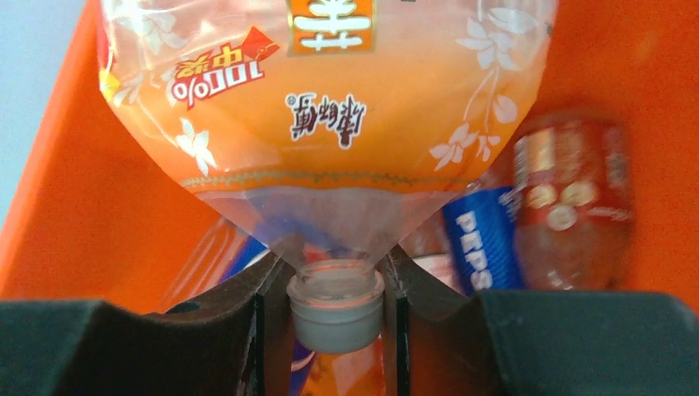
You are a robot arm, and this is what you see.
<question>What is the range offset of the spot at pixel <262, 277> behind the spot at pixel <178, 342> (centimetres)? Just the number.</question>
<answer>4.8</answer>
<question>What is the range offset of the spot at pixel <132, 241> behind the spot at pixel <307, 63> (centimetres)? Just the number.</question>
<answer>13.0</answer>
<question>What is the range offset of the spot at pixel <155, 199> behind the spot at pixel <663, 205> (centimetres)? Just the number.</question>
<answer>5.5</answer>
